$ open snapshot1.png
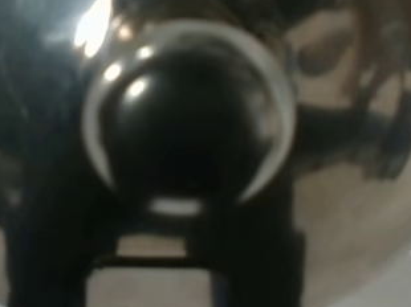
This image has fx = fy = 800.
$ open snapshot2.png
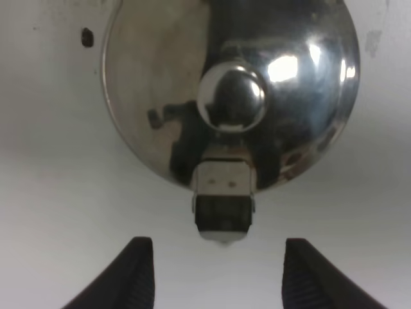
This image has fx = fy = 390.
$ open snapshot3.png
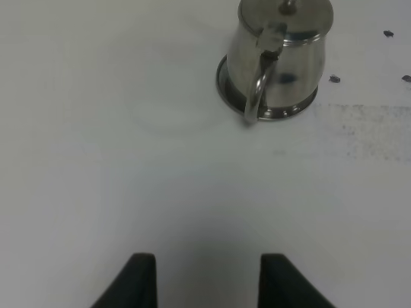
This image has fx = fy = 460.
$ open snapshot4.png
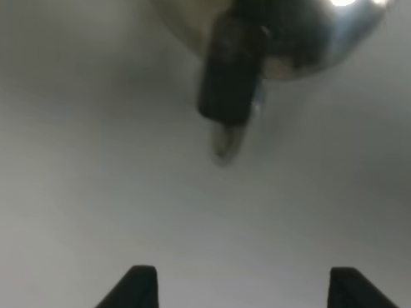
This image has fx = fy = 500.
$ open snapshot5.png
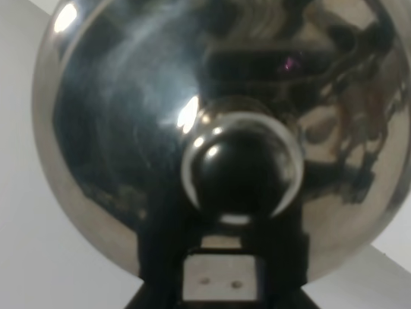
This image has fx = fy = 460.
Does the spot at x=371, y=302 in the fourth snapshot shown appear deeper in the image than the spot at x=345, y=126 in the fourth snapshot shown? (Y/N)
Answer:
N
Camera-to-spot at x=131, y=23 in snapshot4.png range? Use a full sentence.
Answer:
The scene depth at the spot at x=131, y=23 in snapshot4.png is 20.8 cm.
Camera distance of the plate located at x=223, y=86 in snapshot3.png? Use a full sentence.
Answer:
The plate located at x=223, y=86 in snapshot3.png is at a depth of 42.7 cm.
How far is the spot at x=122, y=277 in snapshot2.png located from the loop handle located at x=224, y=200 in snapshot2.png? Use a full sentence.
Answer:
A straight line from the spot at x=122, y=277 in snapshot2.png to the loop handle located at x=224, y=200 in snapshot2.png would be 4.5 cm long.
